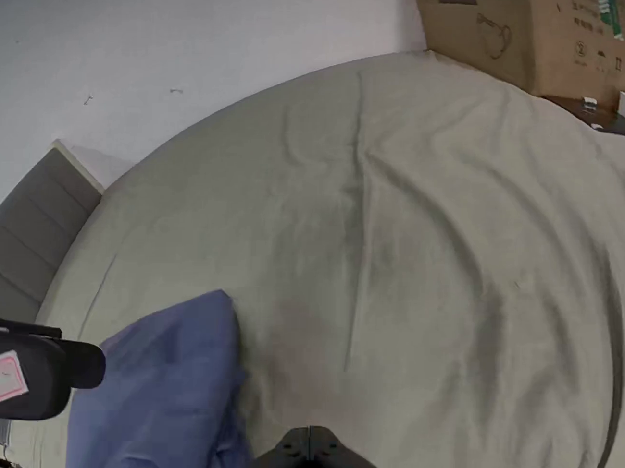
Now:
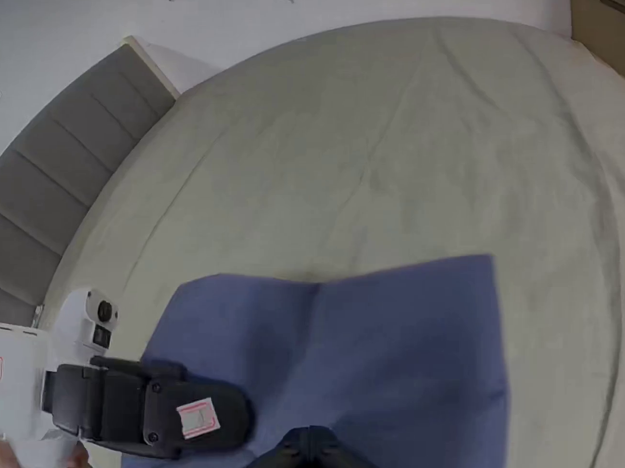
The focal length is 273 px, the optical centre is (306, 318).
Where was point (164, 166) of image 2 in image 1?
[93, 263]
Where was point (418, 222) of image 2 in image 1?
[220, 276]
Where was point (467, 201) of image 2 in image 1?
[250, 251]
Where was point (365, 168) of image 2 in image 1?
[199, 246]
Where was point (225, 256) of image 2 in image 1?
[127, 324]
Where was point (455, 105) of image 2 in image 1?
[267, 174]
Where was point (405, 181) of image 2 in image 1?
[218, 250]
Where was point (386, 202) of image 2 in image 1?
[206, 267]
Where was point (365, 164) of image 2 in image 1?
[200, 243]
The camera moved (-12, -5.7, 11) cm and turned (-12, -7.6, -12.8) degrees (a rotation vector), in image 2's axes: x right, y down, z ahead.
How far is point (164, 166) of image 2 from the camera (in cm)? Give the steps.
In image 1: (93, 263)
Lens distortion: too large to triangulate
Depth ≈ 42.1 cm
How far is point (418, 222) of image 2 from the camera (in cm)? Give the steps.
In image 1: (220, 276)
Lens distortion: too large to triangulate
Depth ≈ 18.0 cm
